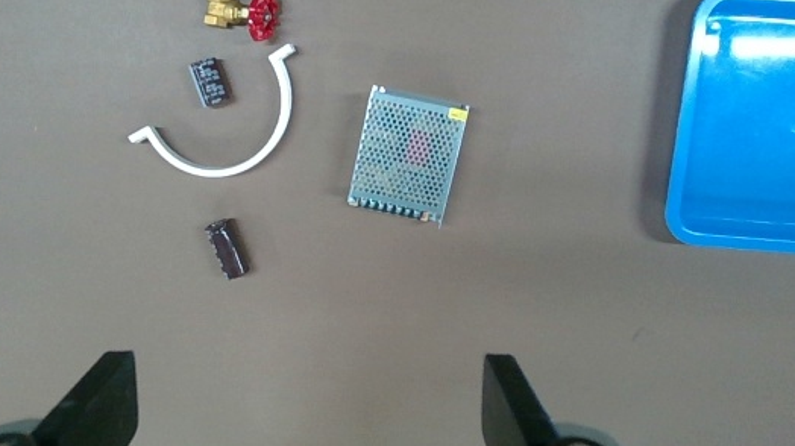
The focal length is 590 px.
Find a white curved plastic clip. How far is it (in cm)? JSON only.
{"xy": [147, 134], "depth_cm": 61.7}
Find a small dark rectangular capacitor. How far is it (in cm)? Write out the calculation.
Location: (208, 73)
Opposite edges: (202, 59), (218, 105)
Span in the image = √((218 - 202)² + (105 - 59)²) = 49 px
Physical span ≈ 5.0 cm
Depth = focal length · physical span / span in the image = 590 · 5.0 / 49 = 60.2 cm
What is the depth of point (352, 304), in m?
0.66
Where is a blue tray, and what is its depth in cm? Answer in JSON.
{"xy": [747, 187], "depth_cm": 62.3}
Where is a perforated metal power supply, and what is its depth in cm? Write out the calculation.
Location: (410, 143)
Opposite edges: (394, 215), (420, 96)
Span in the image = √((420 - 394)² + (215 - 96)²) = 122 px
Physical span ≈ 12.5 cm
Depth = focal length · physical span / span in the image = 590 · 12.5 / 122 = 60.5 cm
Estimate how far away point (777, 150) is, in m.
0.62
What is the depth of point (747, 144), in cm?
61.7
